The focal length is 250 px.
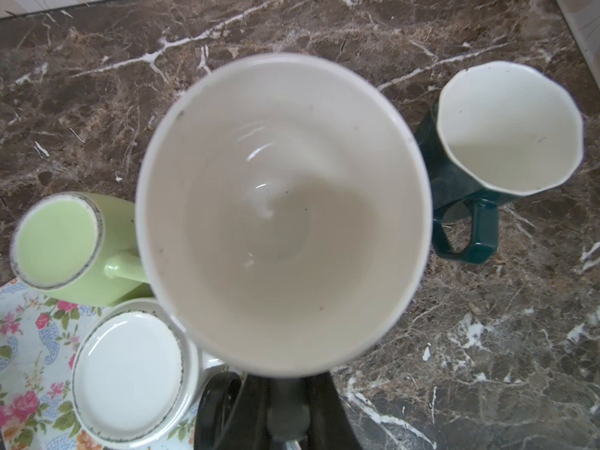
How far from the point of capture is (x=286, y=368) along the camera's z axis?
64 mm

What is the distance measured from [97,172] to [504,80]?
1.222 feet

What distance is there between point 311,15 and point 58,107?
326 millimetres

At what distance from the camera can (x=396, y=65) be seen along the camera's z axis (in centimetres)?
29.8

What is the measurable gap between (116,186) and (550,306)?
44.6 centimetres

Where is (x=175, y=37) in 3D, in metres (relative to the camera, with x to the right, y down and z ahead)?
(-0.157, -0.221, 0.308)

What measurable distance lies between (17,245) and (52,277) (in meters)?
0.032

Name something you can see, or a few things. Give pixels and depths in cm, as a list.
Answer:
- dark green mug (506,128): 18.3 cm

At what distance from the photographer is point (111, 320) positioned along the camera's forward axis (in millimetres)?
157

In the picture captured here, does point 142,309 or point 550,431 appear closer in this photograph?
point 142,309

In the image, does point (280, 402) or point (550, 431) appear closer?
point (280, 402)

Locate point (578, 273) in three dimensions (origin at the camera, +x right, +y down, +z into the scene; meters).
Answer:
(0.262, 0.043, 0.248)

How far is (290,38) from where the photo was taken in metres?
0.307

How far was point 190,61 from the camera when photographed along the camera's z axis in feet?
0.985

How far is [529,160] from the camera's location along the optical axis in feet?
0.543

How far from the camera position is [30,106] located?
0.289 metres

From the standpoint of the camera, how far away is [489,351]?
23.4cm

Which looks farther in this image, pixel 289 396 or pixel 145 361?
pixel 145 361
